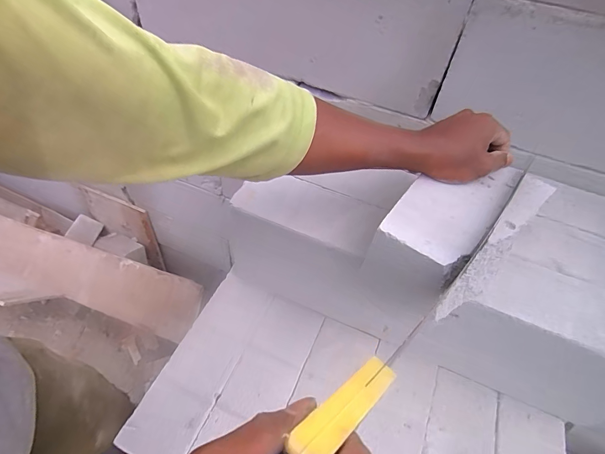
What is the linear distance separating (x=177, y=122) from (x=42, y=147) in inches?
3.49

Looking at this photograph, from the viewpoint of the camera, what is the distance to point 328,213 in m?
0.522

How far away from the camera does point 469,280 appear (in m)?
0.400

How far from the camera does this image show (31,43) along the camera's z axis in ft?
0.630

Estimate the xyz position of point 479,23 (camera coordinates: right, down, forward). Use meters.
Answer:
(0.247, -0.283, 0.500)

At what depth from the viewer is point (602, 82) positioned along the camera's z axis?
497 mm

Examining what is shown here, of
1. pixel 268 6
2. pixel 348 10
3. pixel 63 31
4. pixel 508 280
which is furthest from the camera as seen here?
pixel 268 6

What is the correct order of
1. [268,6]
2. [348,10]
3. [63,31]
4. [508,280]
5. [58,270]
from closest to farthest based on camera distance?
1. [63,31]
2. [508,280]
3. [348,10]
4. [268,6]
5. [58,270]

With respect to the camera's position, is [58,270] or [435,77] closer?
[435,77]

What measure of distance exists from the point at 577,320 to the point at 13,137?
58.2 centimetres

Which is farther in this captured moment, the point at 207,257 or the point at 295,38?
the point at 207,257

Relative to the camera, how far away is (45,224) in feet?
5.625

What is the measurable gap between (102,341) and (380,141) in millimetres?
1415

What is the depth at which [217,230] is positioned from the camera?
1168 millimetres

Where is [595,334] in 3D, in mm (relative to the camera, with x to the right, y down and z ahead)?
(350, 128, 428)

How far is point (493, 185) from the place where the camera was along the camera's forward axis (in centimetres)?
43.1

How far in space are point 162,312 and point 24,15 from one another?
110.2cm

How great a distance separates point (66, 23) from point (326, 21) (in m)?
0.481

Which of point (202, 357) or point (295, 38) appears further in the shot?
point (295, 38)

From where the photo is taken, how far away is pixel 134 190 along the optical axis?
3.961 ft

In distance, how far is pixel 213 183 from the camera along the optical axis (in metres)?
1.021

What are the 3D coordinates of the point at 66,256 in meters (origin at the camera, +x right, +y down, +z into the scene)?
(-0.849, 0.108, 1.288)

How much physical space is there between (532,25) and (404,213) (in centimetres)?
33.0
